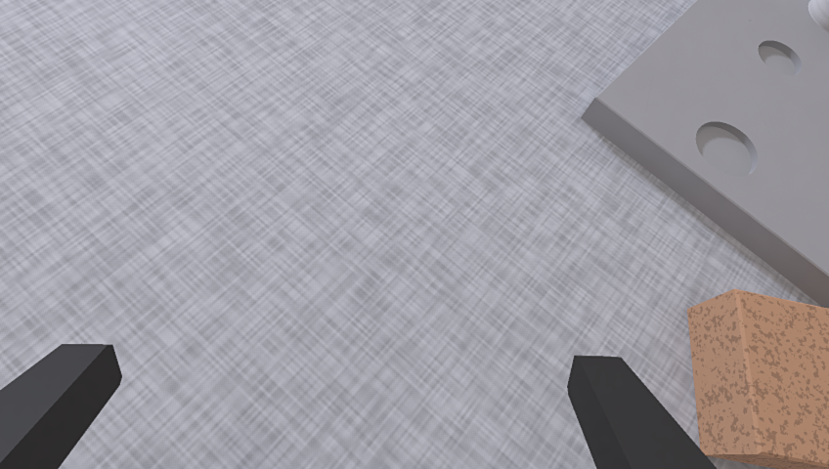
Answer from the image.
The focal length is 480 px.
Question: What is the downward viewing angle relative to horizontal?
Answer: ~64°

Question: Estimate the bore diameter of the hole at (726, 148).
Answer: ~2.7 cm

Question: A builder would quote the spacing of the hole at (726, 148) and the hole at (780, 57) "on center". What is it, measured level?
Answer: ~7.0 cm

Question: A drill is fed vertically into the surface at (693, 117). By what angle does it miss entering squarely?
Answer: ~0°

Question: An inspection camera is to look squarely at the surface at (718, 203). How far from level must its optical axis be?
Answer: ~0°

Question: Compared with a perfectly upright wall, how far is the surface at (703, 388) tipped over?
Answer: ~0°

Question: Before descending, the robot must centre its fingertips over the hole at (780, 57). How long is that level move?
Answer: ~24.6 cm

